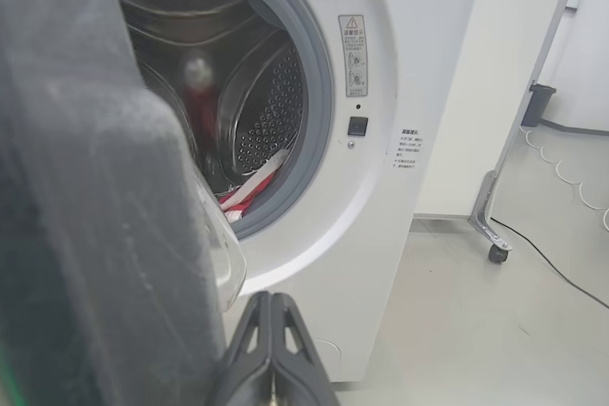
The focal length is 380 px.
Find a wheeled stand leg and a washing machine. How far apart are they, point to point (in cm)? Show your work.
Wheeled stand leg: at (501, 248), depth ≈ 101.9 cm
Washing machine: at (331, 51), depth ≈ 36.6 cm
Offset in the image plane ≈ 61.2 cm
Depth offset = 101.9 - 36.6 = 65.3 cm
Distance = sqrt(offset in the image plane^2 + depth offset^2) = sqrt(61.2^2 + 65.3^2) = 89.5 cm
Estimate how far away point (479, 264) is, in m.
1.02
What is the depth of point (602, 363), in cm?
74.2
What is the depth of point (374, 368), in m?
0.68
